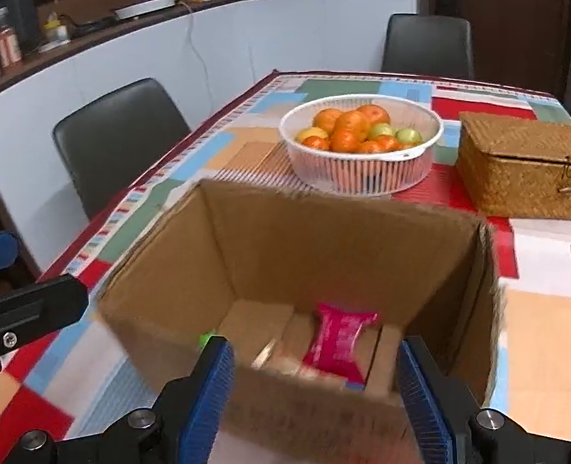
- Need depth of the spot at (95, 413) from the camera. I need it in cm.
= 31.3
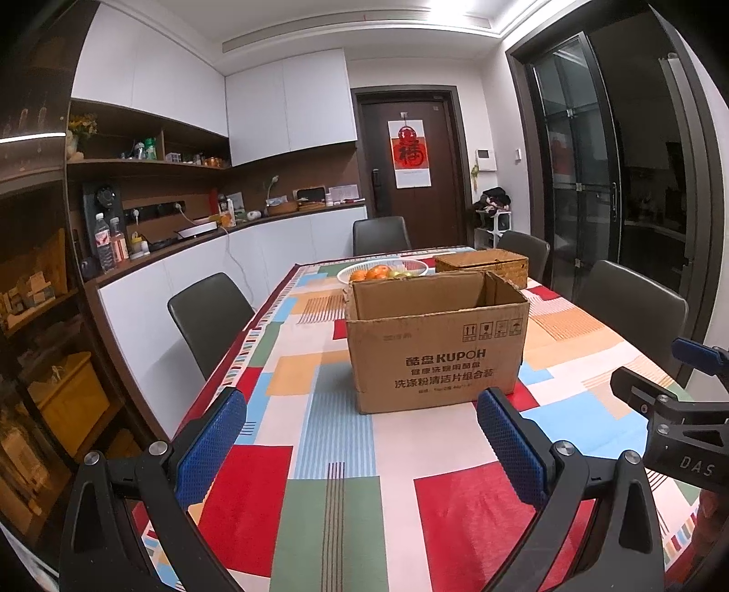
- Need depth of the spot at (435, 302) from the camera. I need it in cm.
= 45.6
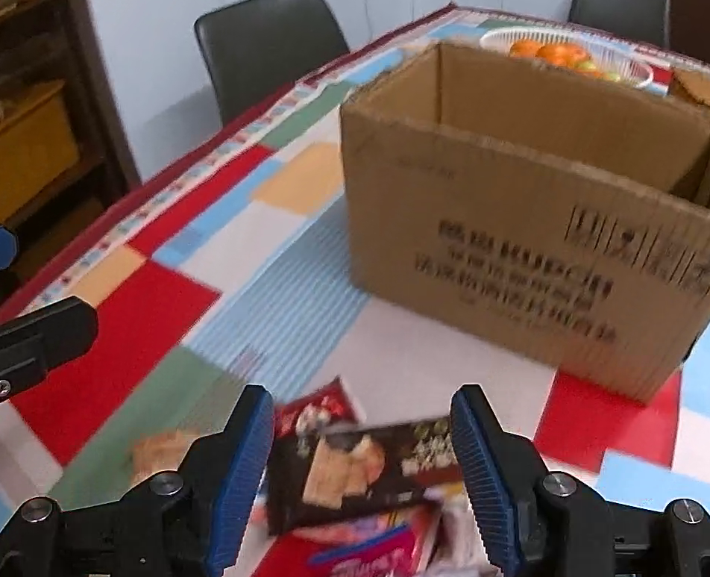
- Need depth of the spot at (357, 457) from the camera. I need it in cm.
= 23.6
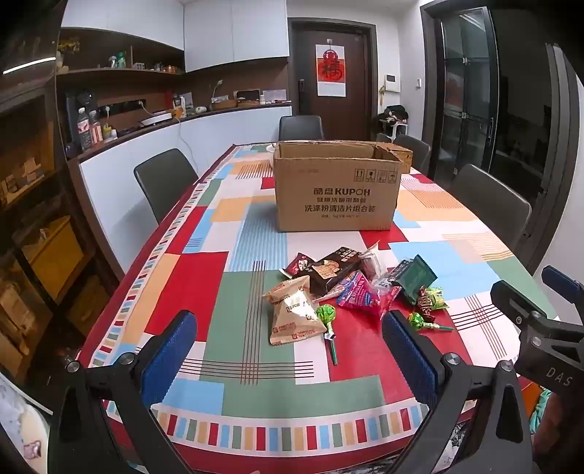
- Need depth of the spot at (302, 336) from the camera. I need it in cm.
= 25.5
